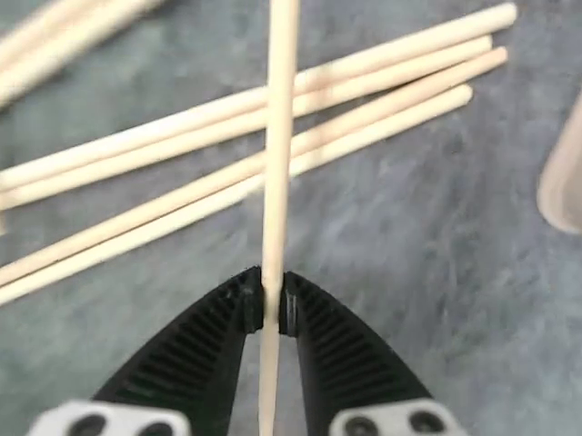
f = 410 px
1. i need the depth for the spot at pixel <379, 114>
It's 11.6 cm away.
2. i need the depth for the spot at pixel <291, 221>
It's 13.3 cm away.
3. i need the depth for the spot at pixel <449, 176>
It's 13.1 cm away.
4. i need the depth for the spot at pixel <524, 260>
It's 14.9 cm away.
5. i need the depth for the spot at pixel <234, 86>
It's 11.1 cm away.
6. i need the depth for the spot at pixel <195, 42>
It's 10.5 cm away.
